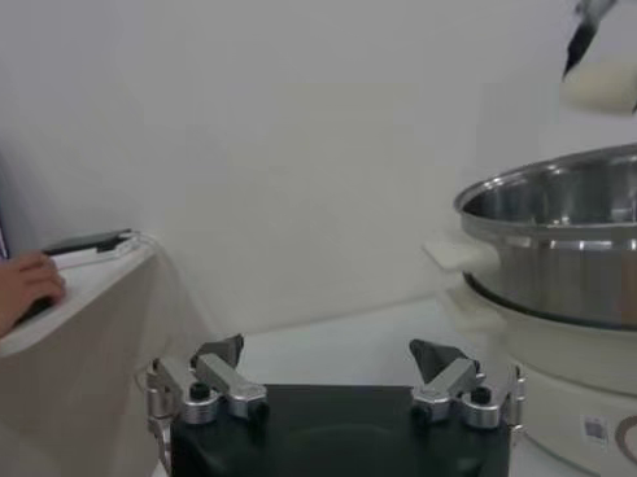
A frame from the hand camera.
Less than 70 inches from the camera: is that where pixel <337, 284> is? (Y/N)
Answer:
Y
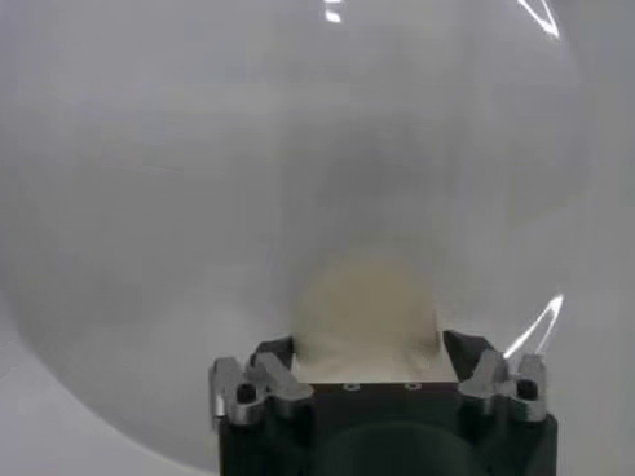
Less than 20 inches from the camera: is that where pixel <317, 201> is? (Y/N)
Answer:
Y
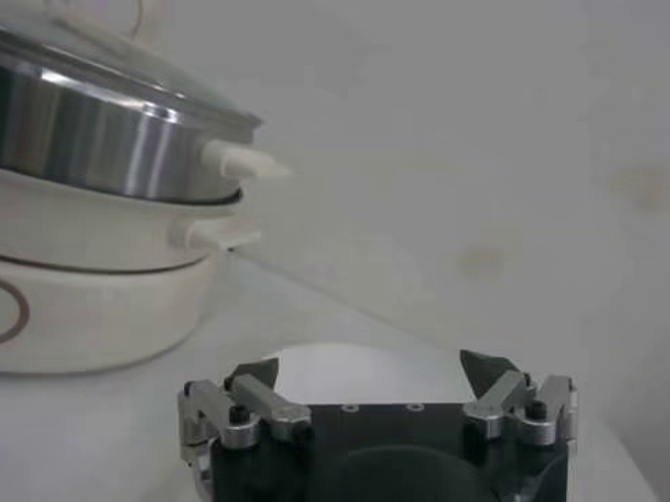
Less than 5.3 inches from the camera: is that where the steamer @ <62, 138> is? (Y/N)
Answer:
N
